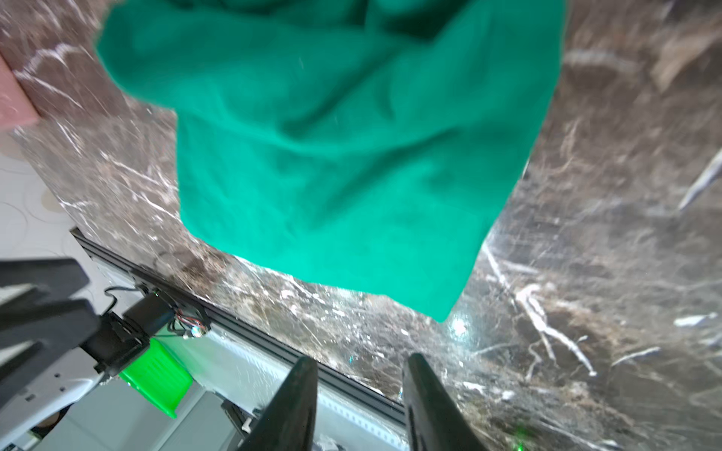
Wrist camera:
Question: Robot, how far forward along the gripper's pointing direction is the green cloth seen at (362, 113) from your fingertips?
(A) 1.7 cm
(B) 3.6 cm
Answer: B

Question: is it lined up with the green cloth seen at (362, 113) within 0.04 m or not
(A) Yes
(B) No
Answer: B

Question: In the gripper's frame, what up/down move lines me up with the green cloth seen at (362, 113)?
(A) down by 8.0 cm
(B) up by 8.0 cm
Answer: B

